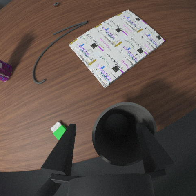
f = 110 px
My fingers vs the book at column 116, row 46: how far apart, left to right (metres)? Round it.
right: 0.03 m

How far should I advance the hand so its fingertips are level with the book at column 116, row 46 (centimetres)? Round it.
16 cm

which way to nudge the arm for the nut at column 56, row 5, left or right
left

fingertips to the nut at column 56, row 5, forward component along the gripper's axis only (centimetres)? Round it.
30 cm

